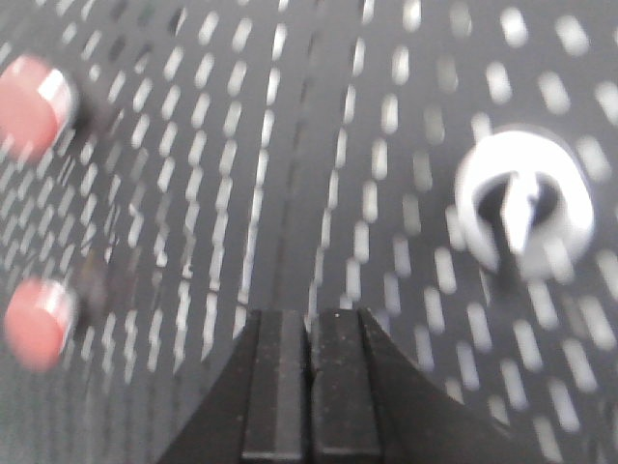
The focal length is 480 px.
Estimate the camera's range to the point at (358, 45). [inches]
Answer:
6.8 inches
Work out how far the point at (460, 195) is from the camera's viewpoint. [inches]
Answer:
6.4 inches
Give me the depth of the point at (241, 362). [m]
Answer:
0.089 metres
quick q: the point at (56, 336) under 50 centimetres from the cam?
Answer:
Yes
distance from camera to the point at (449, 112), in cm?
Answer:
16.5 centimetres
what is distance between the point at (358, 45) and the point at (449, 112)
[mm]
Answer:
41 millimetres
